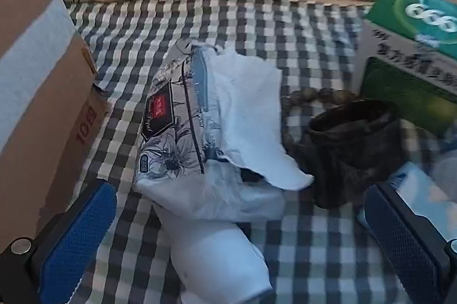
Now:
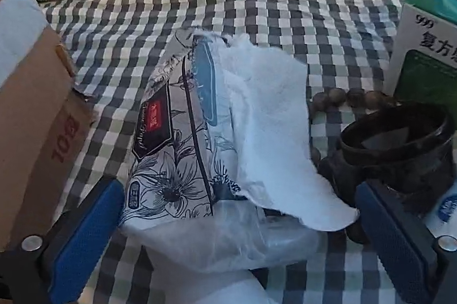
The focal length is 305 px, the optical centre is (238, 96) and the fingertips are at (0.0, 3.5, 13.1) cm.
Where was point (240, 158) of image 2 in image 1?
[223, 134]
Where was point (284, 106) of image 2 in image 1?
[262, 101]
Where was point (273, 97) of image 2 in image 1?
[253, 94]
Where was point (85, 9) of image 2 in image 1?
[94, 14]
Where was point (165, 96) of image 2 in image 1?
[168, 92]
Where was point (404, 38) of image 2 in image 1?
[364, 47]
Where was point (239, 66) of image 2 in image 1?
[226, 70]
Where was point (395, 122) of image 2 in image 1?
[357, 115]
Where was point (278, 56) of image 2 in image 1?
[258, 63]
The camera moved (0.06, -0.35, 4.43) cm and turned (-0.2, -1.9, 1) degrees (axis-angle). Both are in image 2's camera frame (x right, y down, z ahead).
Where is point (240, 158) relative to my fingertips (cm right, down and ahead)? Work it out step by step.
In image 1: (223, 134)
Lens distortion: small
Corrected for the turn = (223, 134) rotated by (0.2, 1.9, -1) degrees = (234, 133)
Disparity in y = 133 - 158 = -25 px
Pixels from centre = 133 - 96 = 37 px
Depth = (focal length * move down - pixels from centre * move ahead) / disparity = (305 * (-0.35) - 37 * 4.43) / (-25) = (-106.75 - 163.91) / (-25) = -270.66 / (-25) = 10.8 cm
Right of the camera = (x - centre x) * depth / focal length = (240 - 238) * 10.8 / 305 = 0.1 cm
Down from the camera = (y - centre y) * depth / focal length = (158 - 96) * 10.8 / 305 = 2.2 cm
From the fingertips = (right, down, depth) - fingertips = (0.1, 2.2, 10.8) - (0.0, 3.5, 13.1) = (0.1, -1.3, -2.3) cm
Is that point where the fingertips would close? maybe
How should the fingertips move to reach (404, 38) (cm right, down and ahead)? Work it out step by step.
In image 1: (364, 47)
Lens distortion: too large to triangulate
Depth by eye ~ 15.3 cm
Right of the camera ~ 9.5 cm
Down from the camera ~ -3.3 cm
From the fingertips = (right, down, depth) - fingertips = (9.5, -3.3, 15.3) - (0.0, 3.5, 13.1) = (9.5, -6.8, 2.2) cm
Is that point where the fingertips would close? no
